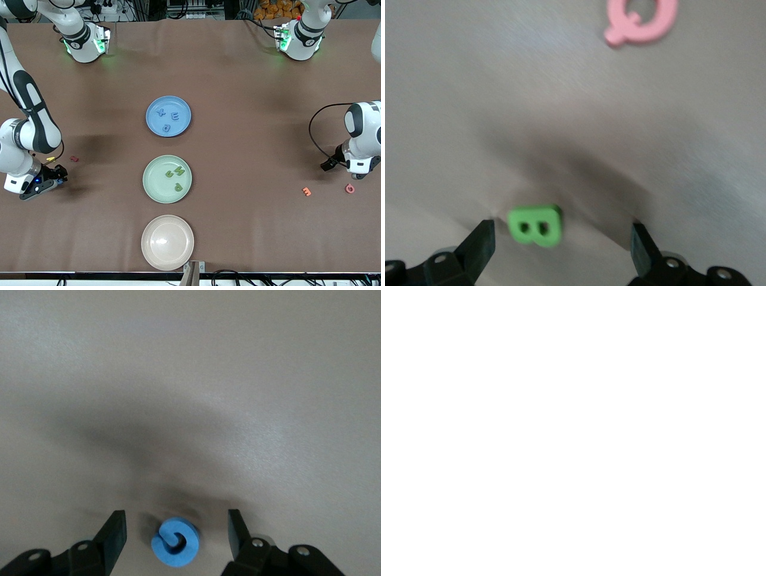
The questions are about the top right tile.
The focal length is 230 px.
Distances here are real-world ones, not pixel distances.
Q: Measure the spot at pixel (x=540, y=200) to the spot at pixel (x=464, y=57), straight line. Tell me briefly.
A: Around 4 inches, point to point.
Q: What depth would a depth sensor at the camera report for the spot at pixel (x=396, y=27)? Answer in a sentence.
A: I'd estimate 5 inches.
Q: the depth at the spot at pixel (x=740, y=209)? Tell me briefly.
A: About 5 inches from the camera.
